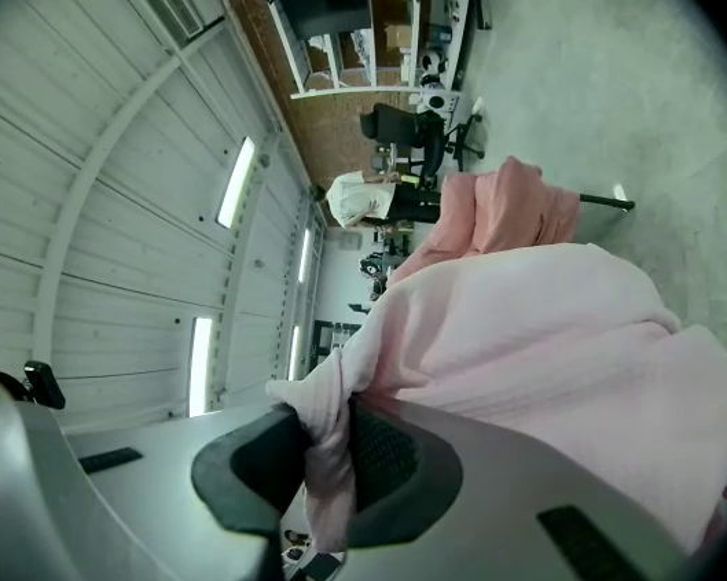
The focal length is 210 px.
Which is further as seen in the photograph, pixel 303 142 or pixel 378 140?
pixel 303 142

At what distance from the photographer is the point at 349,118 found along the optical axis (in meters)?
2.813

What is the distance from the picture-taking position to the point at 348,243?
5066mm

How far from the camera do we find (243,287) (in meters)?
2.814

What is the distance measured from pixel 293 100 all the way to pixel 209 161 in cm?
171.4

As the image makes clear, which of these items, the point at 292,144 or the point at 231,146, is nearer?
the point at 231,146

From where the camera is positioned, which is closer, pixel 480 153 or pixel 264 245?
pixel 480 153

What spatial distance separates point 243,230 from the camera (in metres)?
2.554

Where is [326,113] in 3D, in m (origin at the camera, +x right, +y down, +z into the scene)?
(-0.505, -2.834, 2.694)

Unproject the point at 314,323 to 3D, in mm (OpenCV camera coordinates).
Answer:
(-1202, 813, 4946)

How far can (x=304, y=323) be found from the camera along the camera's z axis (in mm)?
4630

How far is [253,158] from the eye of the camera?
8.567ft

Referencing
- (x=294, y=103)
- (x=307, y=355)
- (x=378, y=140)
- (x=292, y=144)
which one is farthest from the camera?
(x=307, y=355)

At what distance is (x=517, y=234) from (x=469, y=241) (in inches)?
18.85

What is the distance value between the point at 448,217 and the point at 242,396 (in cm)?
363.7

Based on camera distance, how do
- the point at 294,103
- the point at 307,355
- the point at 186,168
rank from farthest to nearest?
the point at 307,355
the point at 294,103
the point at 186,168

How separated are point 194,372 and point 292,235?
143.01 inches

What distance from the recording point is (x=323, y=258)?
509.9cm

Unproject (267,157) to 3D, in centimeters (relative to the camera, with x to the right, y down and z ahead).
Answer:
(-127.0, -185.1, 237.7)

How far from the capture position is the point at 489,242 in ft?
1.832

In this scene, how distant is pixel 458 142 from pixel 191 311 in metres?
3.301

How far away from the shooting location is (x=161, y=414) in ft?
4.270

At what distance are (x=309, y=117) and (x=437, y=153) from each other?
8.125 ft
